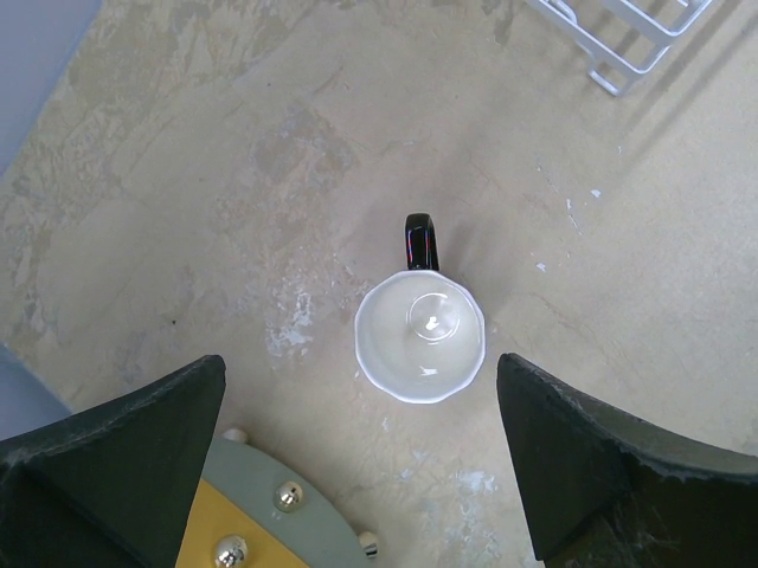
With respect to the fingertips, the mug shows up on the right side of the frame.
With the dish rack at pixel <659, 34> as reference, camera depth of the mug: farther.
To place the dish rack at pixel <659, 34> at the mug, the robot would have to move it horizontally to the left in the image.
